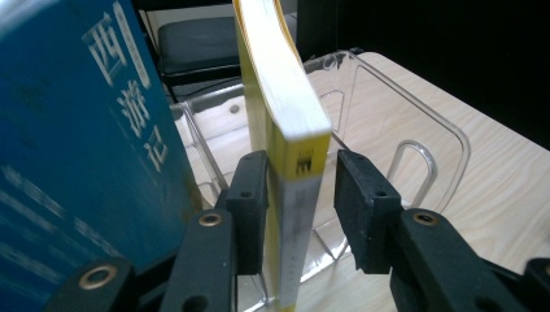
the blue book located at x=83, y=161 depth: 10.0 cm
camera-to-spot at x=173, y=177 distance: 20.3 cm
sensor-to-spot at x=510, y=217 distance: 31.7 cm
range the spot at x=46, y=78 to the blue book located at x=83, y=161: 2.9 cm
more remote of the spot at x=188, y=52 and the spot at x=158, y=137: the spot at x=188, y=52
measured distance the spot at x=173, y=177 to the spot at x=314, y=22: 134.5 cm
